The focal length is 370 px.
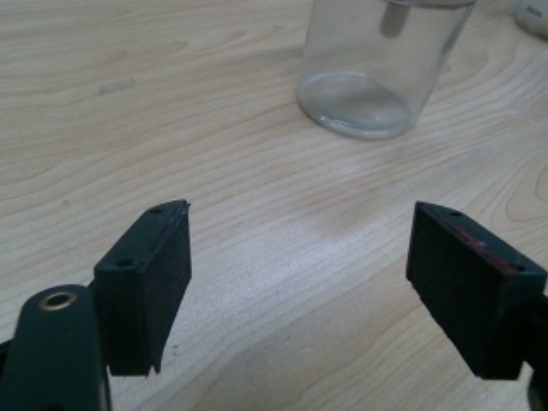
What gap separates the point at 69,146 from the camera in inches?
7.19

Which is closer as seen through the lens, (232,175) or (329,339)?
(329,339)

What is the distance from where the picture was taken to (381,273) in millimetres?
158

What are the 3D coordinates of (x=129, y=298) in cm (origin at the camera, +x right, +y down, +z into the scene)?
(-2.7, 1.7, 6.7)

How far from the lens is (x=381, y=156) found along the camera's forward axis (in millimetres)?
210

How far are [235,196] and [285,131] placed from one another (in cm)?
5.9

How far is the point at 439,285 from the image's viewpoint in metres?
0.087

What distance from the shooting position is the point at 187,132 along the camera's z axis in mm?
201

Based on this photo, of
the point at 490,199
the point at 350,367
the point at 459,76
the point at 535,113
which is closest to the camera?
the point at 350,367

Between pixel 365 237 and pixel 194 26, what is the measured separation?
217mm

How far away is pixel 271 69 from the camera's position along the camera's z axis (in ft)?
0.845

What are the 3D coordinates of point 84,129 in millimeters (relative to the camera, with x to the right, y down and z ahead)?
(-100, -40, 192)

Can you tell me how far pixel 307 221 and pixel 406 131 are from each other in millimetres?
99

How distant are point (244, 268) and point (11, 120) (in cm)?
14.8

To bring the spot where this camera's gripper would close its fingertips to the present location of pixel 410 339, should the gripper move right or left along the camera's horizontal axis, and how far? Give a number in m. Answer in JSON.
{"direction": "right", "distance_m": 0.044}

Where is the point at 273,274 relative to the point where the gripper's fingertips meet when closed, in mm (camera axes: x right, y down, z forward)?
(-7, 20, 37)

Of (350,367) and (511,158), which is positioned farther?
(511,158)

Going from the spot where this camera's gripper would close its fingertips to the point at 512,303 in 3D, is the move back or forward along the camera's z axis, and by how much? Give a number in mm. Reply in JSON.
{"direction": "back", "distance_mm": 46}

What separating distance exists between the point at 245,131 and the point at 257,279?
0.309 ft

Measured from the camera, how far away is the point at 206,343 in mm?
129

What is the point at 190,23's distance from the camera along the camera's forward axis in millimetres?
288

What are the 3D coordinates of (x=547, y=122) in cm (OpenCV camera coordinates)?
(18.8, -5.7, 25.9)

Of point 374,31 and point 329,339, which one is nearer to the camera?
point 329,339

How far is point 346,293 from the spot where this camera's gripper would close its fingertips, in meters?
0.051

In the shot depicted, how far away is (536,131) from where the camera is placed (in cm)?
25.0

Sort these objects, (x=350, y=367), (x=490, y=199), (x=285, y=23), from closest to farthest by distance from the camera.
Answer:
(x=350, y=367) < (x=490, y=199) < (x=285, y=23)

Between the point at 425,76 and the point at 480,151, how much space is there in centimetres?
6.7
